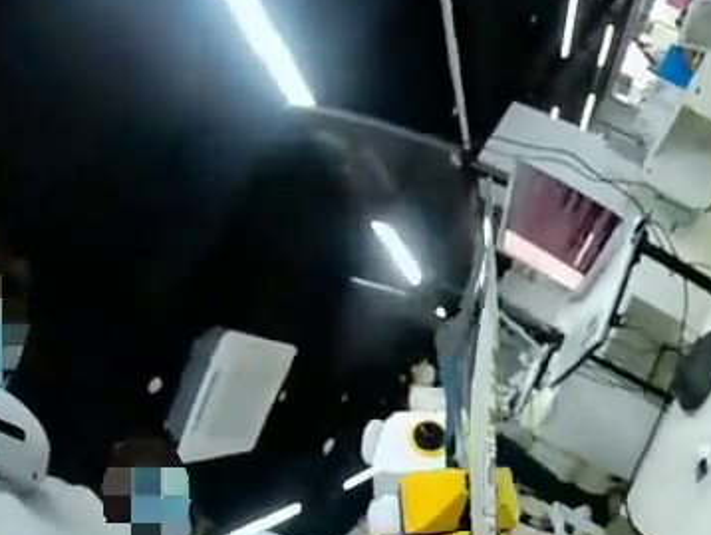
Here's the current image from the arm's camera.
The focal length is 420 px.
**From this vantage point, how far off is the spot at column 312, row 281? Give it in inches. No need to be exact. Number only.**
130

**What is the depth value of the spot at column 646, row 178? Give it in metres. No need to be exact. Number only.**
2.80

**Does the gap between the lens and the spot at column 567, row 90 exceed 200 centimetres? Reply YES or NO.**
YES.

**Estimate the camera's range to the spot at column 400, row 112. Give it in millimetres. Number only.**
3387

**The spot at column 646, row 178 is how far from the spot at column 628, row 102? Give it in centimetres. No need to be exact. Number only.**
243

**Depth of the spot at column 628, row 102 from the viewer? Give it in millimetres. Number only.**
4380

